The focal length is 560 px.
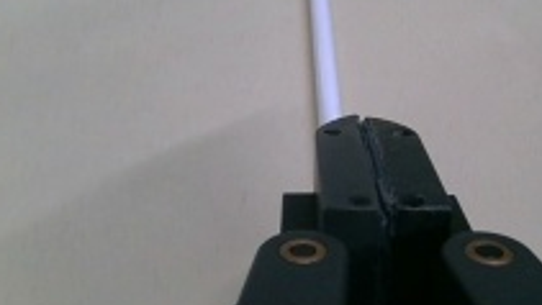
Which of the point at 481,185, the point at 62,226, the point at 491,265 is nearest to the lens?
the point at 491,265

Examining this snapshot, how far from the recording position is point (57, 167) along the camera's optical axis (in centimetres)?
12.2

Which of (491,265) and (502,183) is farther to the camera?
(502,183)

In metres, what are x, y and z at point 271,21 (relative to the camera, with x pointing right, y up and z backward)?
(0.000, 0.036, -0.153)

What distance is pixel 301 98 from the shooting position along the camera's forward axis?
0.145 metres

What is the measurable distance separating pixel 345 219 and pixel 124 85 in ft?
0.250

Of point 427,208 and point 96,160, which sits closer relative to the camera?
point 427,208

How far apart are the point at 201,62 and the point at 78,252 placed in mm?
55

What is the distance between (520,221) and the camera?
14.6cm

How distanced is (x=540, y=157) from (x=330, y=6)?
0.247ft

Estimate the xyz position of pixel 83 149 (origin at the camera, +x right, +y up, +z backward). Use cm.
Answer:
(-4.1, 0.1, -12.5)

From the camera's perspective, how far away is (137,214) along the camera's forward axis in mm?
122

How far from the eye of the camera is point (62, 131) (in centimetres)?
12.6

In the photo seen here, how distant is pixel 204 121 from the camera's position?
0.135m

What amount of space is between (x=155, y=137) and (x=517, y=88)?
10.9 centimetres

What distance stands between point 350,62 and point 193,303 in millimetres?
78

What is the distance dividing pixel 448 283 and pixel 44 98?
9.7cm

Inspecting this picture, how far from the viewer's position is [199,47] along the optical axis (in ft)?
0.473

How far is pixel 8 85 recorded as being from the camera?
0.127 metres

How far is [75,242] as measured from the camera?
0.116 m

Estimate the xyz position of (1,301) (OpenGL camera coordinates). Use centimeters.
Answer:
(-5.1, -2.8, -10.9)

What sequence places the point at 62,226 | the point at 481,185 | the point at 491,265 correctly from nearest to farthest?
the point at 491,265
the point at 62,226
the point at 481,185

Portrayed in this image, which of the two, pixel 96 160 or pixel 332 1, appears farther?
pixel 332 1
